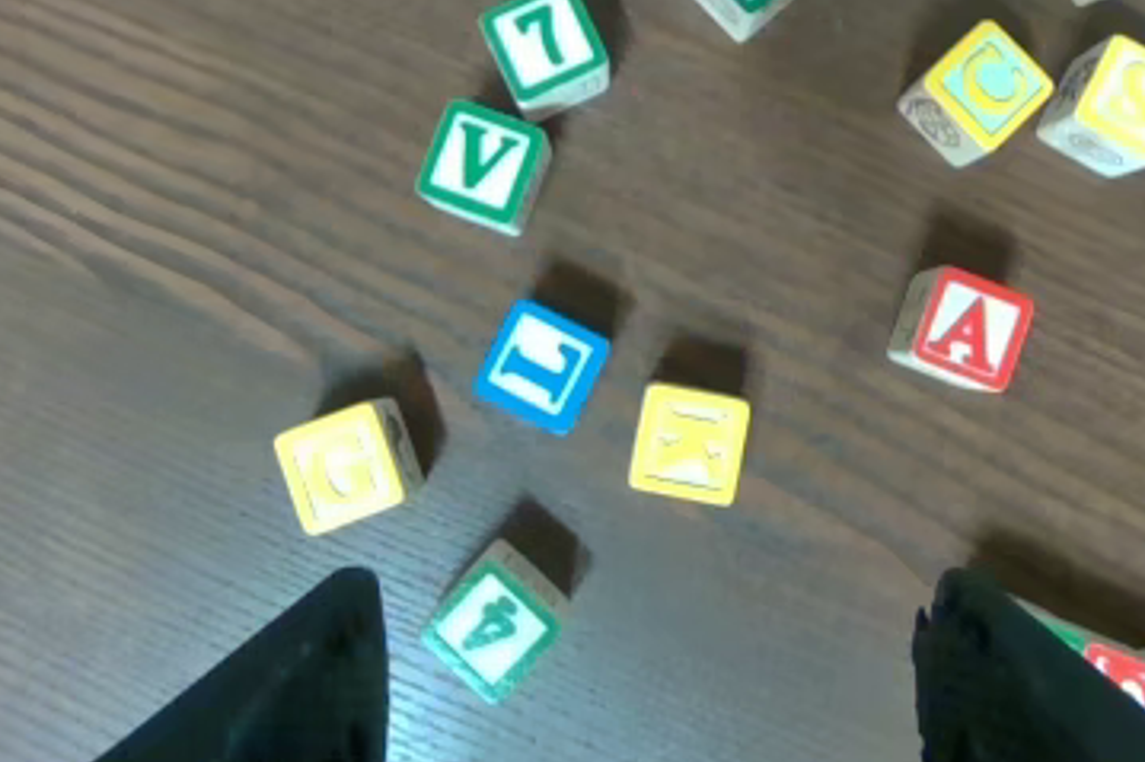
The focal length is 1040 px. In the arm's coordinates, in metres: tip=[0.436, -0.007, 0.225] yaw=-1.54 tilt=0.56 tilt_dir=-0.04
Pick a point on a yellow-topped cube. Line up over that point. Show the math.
Yellow-topped cube: at (980, 90)
Spot straight below the gripper: (608, 448)
Offset right in the picture ≈ 0.107 m
Offset up in the picture ≈ 0.108 m
Picture right, in the arm's axes = (cos(yaw), sin(yaw)) = (cos(-1.54), sin(-1.54)) = (0.031, -1.000)
Picture up, in the arm's axes = (-sin(yaw), cos(yaw)) = (1.000, 0.031)
Move = offset right · picture right + offset up · picture up = 0.107 · (0.031, -1.000) + 0.108 · (1.000, 0.031) = (0.111, -0.104) m
New position = tip + move = (0.436, -0.007) + (0.111, -0.104) = (0.547, -0.111) m
Distance to move = √(0.111² + (-0.104)²) = 0.152 m
Lined up before the move (within 0.02 m)? 0.152 ≥ 0.02, so no
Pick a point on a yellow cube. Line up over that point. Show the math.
Yellow cube: at (690, 422)
Spot straight below the gripper: (608, 448)
Offset right in the picture ≈ 0.022 m
Offset up in the picture ≈ 0.010 m
Picture right, in the arm's axes = (cos(yaw), sin(yaw)) = (cos(-1.54), sin(-1.54)) = (0.031, -1.000)
Picture up, in the arm's axes = (-sin(yaw), cos(yaw)) = (1.000, 0.031)
Move = offset right · picture right + offset up · picture up = 0.022 · (0.031, -1.000) + 0.010 · (1.000, 0.031) = (0.011, -0.022) m
New position = tip + move = (0.436, -0.007) + (0.011, -0.022) = (0.447, -0.029) m
Distance to move = √(0.011² + (-0.022)²) = 0.025 m
Lined up before the move (within 0.02 m)? 0.025 ≥ 0.02, so no
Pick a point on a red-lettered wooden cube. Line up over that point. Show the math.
Red-lettered wooden cube: at (961, 329)
Spot straight below the gripper: (608, 448)
Offset right in the picture ≈ 0.101 m
Offset up in the picture ≈ 0.037 m
Picture right, in the arm's axes = (cos(yaw), sin(yaw)) = (cos(-1.54), sin(-1.54)) = (0.031, -1.000)
Picture up, in the arm's axes = (-sin(yaw), cos(yaw)) = (1.000, 0.031)
Move = offset right · picture right + offset up · picture up = 0.101 · (0.031, -1.000) + 0.037 · (1.000, 0.031) = (0.040, -0.100) m
New position = tip + move = (0.436, -0.007) + (0.040, -0.100) = (0.476, -0.107) m
Distance to move = √(0.040² + (-0.100)²) = 0.108 m
Lined up before the move (within 0.02 m)? 0.108 ≥ 0.02, so no
